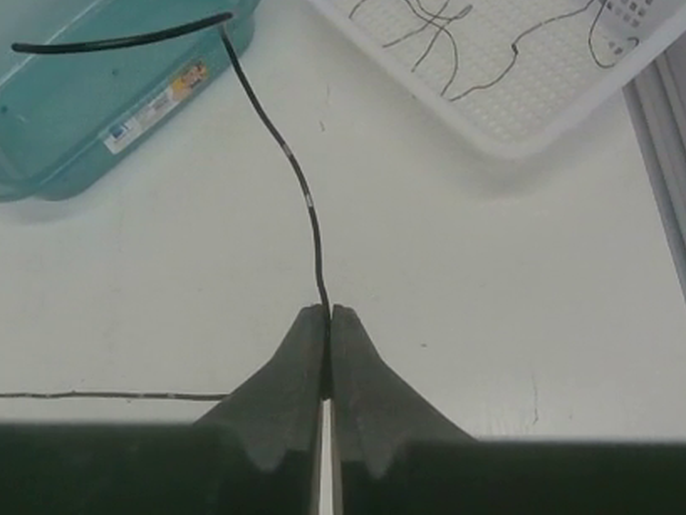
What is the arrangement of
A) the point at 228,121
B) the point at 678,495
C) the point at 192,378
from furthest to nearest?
the point at 228,121
the point at 192,378
the point at 678,495

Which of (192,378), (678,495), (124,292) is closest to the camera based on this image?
(678,495)

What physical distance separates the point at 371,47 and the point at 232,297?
256mm

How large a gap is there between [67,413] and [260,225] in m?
0.246

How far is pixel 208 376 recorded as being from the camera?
0.585 meters

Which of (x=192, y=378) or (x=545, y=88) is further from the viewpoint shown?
(x=545, y=88)

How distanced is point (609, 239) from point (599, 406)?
0.479 ft

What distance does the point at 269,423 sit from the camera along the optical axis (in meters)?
0.080

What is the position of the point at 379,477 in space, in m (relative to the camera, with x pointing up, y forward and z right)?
(-0.014, 0.042, 0.002)

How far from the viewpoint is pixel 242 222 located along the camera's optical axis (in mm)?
632

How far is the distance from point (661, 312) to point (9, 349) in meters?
0.592

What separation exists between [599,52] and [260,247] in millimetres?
379

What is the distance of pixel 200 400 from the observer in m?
0.578

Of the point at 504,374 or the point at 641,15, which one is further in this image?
the point at 641,15

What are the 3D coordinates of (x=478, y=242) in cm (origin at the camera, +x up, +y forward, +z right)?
(1.4, 59.2, 12.2)

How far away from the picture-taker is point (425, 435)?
7.7 cm

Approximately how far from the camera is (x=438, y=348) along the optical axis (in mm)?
566

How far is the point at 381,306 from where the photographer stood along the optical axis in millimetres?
586

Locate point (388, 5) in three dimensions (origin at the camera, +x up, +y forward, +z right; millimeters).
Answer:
(268, 691, 48)

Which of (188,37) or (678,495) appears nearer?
(678,495)

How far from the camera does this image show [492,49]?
0.655 m

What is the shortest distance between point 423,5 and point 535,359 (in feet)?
1.258

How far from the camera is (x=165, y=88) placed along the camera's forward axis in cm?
62.0
